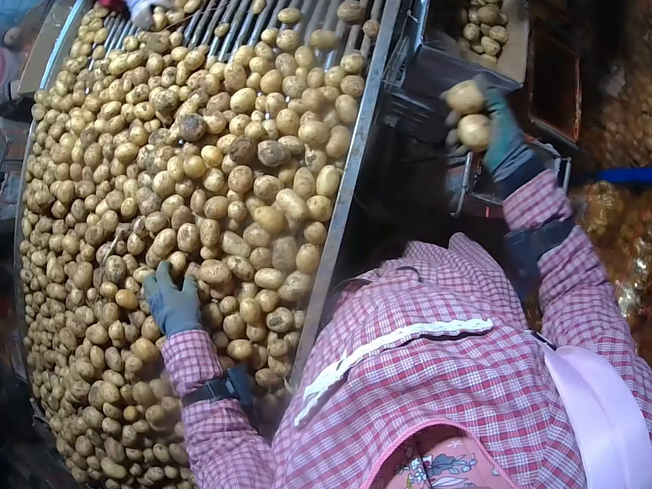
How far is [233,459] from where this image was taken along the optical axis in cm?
29.9

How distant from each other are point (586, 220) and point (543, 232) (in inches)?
34.63

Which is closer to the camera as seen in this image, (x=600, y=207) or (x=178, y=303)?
(x=178, y=303)

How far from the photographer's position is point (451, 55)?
0.577 metres

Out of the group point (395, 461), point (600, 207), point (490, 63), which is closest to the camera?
point (395, 461)

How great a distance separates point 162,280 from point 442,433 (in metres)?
0.500

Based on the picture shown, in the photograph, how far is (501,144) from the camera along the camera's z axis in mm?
366

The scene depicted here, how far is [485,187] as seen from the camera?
0.668 meters

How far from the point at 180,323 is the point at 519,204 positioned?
0.544 meters

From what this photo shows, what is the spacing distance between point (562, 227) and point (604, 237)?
2.760 feet

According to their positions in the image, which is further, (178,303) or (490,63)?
(490,63)

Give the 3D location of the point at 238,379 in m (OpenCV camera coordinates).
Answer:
(-0.144, 0.222, 0.464)

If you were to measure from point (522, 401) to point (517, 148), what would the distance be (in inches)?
13.53

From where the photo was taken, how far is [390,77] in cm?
85.1

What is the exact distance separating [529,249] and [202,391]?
1.680 feet

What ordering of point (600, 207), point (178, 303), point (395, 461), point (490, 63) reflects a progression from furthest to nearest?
point (600, 207) → point (490, 63) → point (178, 303) → point (395, 461)

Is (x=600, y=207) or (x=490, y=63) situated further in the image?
(x=600, y=207)

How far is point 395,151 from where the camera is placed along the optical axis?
4.706ft

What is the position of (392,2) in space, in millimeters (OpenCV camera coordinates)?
(150, -532, 514)

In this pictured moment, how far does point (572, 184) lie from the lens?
3.873 ft

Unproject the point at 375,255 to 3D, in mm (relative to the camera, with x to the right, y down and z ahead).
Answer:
(261, 59, 1639)

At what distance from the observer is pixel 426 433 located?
174 mm

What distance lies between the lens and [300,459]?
0.186 metres
